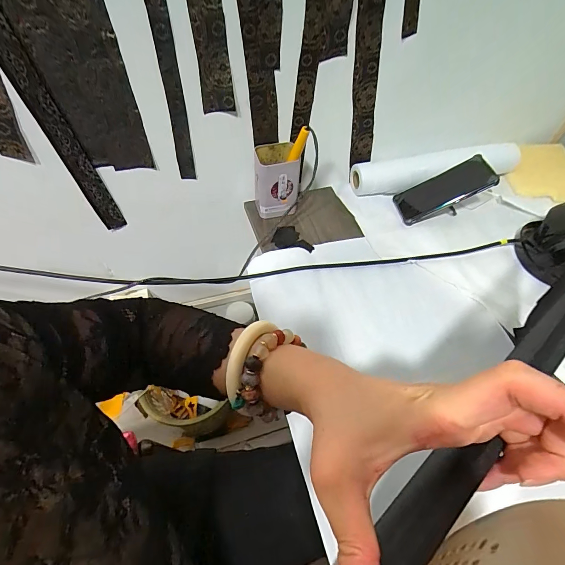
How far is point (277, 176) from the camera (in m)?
0.58
